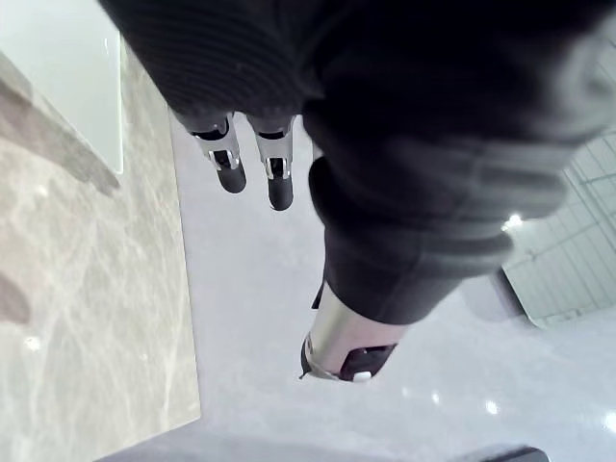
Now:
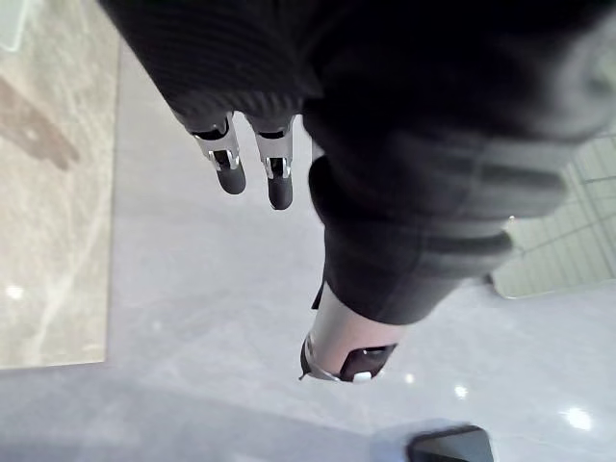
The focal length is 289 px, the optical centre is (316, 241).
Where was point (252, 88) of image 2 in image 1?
on the gripper
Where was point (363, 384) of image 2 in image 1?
[426, 418]
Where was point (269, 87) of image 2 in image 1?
on the gripper
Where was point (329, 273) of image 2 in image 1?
on the gripper
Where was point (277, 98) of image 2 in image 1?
on the gripper
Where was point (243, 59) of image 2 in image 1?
on the gripper
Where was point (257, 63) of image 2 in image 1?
on the gripper
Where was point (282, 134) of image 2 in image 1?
on the gripper
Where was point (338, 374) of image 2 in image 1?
on the gripper
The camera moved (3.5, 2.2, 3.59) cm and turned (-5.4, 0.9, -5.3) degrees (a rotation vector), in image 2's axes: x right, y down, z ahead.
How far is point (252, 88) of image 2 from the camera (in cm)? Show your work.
Match in image 1: it moves with the camera, so can't triangulate
Depth ≈ 8.0 cm
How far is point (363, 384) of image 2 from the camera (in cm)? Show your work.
Match in image 1: (426, 418)
Lens distortion: small
Corrected for the turn = (426, 418) rotated by (5.4, -0.9, 5.3) degrees = (401, 390)
Shift in x = 401 − 363 = 38 px
Pixels from centre = 401 − 316 = 85 px
Depth = (focal length × move right − pixels from centre × move ahead) / shift = (289 × 3.5 − 85 × 3.59) / 38 = (1011.5 − 305.15) / 38 = 706.35 / 38 = 18.6 cm
